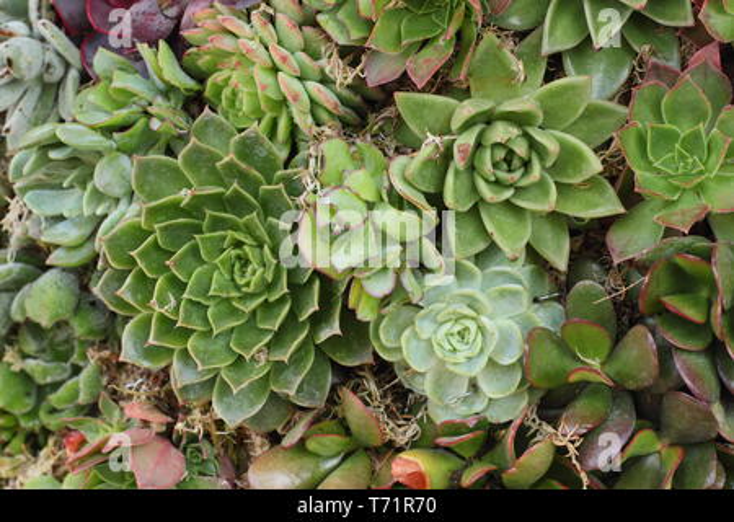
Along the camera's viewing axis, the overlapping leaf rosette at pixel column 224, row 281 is 46.1 cm out.
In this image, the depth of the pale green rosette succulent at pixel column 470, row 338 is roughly 44.3 cm.
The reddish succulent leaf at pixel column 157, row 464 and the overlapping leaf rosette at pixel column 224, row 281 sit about 8.6 cm from each other.
